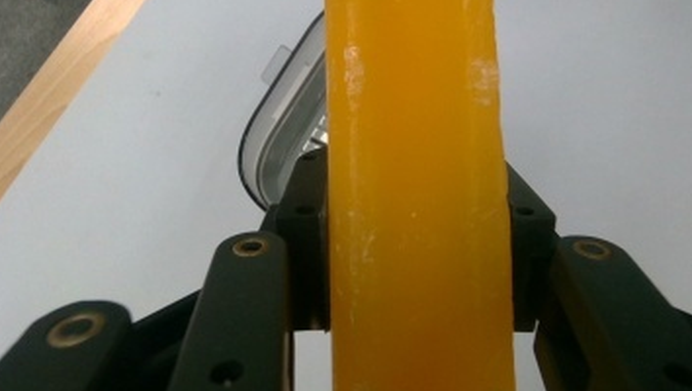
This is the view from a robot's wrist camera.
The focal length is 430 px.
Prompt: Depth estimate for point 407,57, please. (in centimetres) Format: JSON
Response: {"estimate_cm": 7.8}

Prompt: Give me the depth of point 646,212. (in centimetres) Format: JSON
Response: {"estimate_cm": 21.9}

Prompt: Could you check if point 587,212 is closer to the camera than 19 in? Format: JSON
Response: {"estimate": true}

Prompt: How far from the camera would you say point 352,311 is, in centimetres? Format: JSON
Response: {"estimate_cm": 7.5}

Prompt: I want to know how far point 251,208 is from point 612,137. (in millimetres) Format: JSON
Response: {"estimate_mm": 214}

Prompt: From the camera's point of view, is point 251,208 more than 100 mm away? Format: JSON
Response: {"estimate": true}

